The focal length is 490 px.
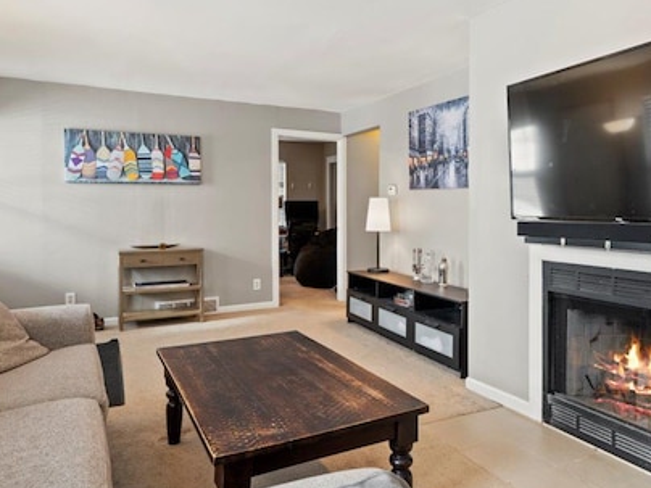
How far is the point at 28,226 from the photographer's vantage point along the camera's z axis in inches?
185

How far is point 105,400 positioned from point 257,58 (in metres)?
2.83

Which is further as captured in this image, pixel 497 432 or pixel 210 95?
pixel 210 95

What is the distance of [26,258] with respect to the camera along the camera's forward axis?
4.69 m

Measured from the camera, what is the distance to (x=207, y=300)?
18.0 feet

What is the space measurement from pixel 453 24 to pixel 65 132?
3772 mm

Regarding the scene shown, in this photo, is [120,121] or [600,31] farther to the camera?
[120,121]

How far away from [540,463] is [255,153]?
4269mm

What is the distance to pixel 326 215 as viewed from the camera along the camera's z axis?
29.0 feet

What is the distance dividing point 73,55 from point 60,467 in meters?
3.46

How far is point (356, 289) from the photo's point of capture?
5.16 metres

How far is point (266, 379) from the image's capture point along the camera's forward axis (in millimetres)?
2150

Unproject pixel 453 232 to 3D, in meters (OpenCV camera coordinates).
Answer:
(1.15, -0.11, 4.35)

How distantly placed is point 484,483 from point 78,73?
4481 mm

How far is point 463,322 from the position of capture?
3.52m

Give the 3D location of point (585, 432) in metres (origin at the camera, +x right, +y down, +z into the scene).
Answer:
(1.31, 0.94, 2.52)

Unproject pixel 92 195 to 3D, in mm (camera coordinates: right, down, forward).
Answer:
(-2333, -500, 4919)

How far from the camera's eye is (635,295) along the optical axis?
2244mm

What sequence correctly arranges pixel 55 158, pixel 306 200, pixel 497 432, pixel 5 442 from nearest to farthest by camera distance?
pixel 5 442 < pixel 497 432 < pixel 55 158 < pixel 306 200

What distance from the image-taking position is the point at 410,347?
4.11 m

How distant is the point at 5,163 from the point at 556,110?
467 centimetres

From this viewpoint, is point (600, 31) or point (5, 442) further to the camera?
point (600, 31)

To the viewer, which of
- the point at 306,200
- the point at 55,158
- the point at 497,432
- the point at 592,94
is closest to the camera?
the point at 592,94
